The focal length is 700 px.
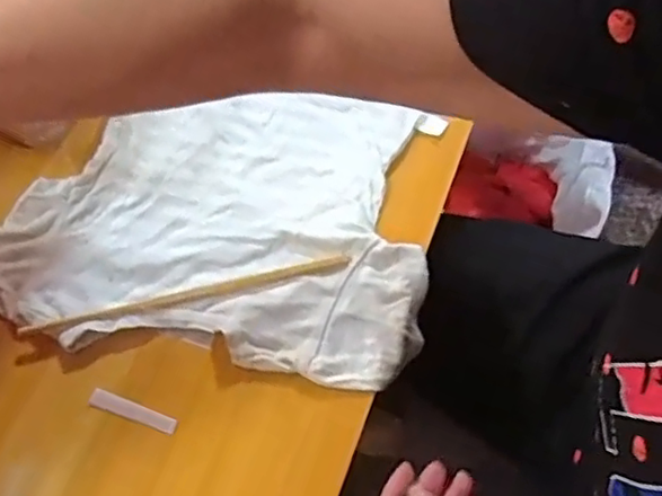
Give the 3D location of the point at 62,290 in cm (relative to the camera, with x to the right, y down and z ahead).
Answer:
(-18.8, 3.0, 49.1)

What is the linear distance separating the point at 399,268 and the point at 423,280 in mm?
18

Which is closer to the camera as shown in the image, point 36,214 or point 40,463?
point 40,463

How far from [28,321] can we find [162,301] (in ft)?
0.29

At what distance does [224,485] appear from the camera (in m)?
0.45

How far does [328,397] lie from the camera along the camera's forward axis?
1.516 feet

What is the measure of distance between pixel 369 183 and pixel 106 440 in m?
0.26

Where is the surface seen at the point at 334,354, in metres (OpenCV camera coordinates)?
(0.002, 0.071, 0.470)

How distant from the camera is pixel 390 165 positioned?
1.793 feet

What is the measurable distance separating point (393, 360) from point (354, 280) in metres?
0.06

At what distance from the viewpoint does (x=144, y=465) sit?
17.57 inches

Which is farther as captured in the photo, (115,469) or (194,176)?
(194,176)

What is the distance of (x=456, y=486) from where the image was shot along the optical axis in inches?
17.65

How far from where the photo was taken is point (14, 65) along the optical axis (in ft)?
0.97

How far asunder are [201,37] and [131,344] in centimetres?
24.7

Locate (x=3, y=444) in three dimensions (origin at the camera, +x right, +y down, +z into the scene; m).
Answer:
(-0.209, 0.126, 0.448)

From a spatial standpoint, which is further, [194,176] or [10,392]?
[194,176]

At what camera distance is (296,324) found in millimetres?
478

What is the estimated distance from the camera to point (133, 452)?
0.45 meters

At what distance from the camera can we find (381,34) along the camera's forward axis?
0.28 m

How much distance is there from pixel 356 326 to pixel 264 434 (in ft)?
0.31
